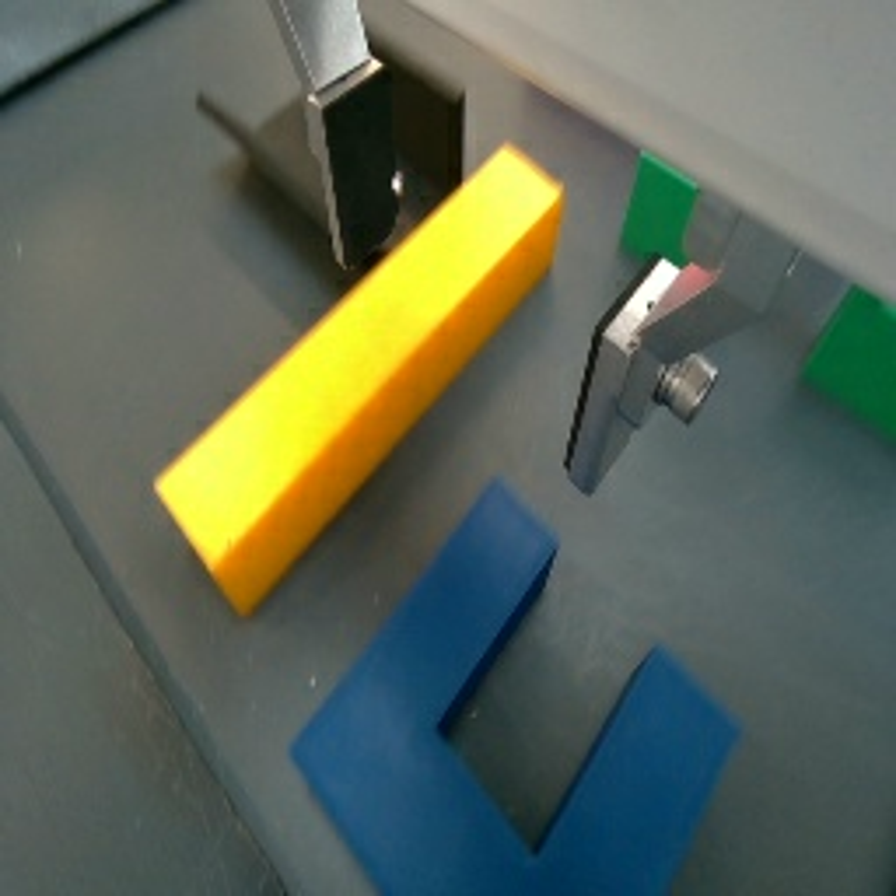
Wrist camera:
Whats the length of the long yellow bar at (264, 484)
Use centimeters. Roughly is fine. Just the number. 19
